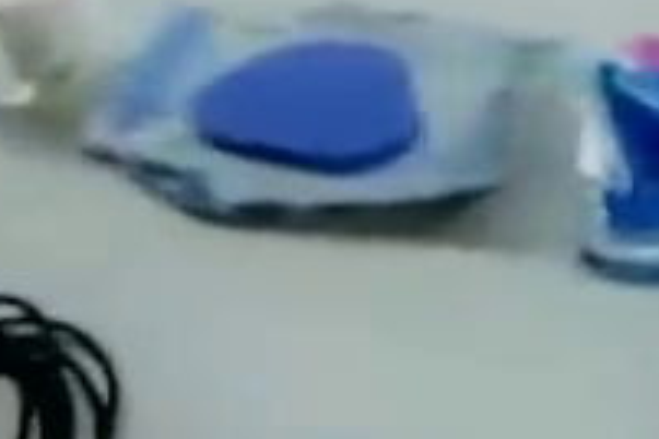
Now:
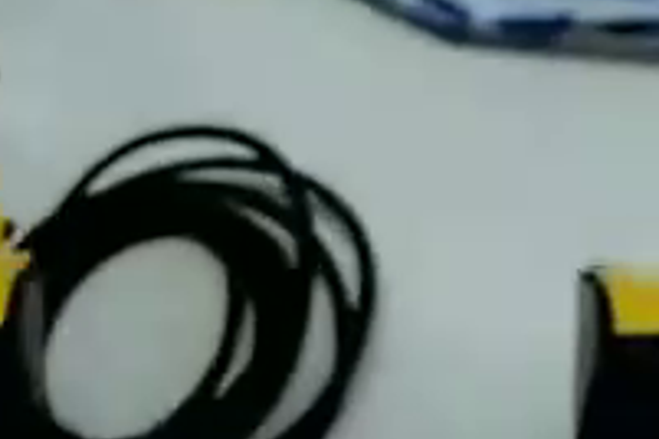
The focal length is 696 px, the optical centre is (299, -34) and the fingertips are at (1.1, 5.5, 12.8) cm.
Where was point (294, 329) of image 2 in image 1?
[67, 429]
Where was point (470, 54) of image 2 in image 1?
[218, 232]
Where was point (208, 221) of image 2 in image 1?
[11, 361]
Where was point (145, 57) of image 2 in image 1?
out of view
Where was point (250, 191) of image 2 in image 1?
[40, 342]
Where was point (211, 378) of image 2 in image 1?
out of view
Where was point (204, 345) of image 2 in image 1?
out of view
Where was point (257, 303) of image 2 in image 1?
[40, 410]
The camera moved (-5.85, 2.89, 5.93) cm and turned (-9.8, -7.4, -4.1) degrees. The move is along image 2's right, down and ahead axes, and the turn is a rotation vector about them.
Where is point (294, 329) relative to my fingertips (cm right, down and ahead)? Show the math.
Match in image 1: (67, 429)
Lens distortion: too large to triangulate
Depth by eye ≈ 14.3 cm
Right of the camera ≈ -0.1 cm
Down from the camera ≈ 8.3 cm
From the fingertips = (right, down, depth) - fingertips = (-0.1, 8.3, 14.3) - (1.1, 5.5, 12.8) = (-1.2, 2.8, 1.5) cm
Between the fingers? no
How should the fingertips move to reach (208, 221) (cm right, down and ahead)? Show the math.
Match in image 1: (11, 361)
Lens distortion: too large to triangulate
Depth by eye ≈ 18.4 cm
Right of the camera ≈ -2.5 cm
Down from the camera ≈ 7.1 cm
From the fingertips = (right, down, depth) - fingertips = (-2.5, 7.1, 18.4) - (1.1, 5.5, 12.8) = (-3.6, 1.6, 5.6) cm
Between the fingers? no
